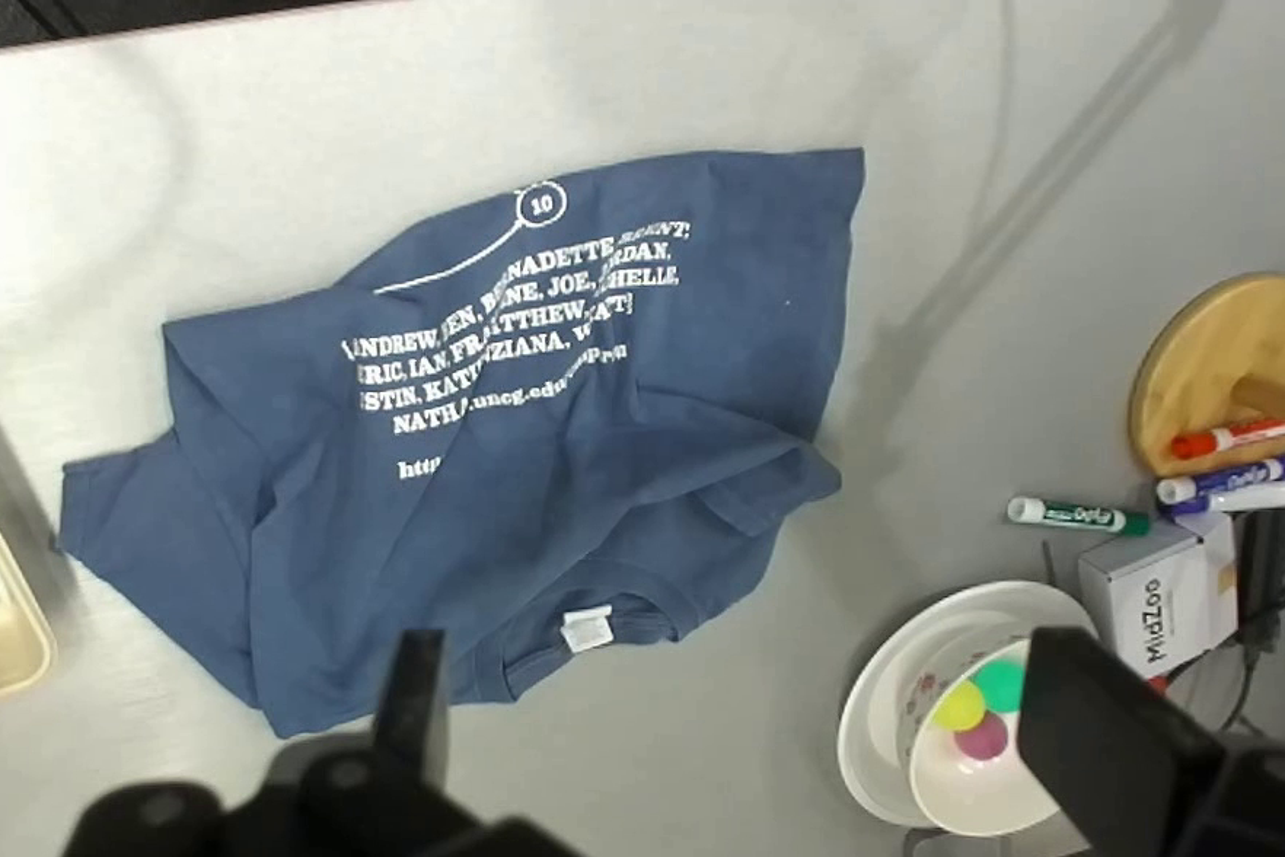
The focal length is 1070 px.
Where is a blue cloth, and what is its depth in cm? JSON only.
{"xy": [482, 449], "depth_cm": 66.2}
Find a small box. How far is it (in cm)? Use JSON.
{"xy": [1163, 573], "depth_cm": 81.4}
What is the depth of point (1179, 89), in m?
0.69
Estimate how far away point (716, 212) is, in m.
0.64
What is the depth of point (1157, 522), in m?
0.83
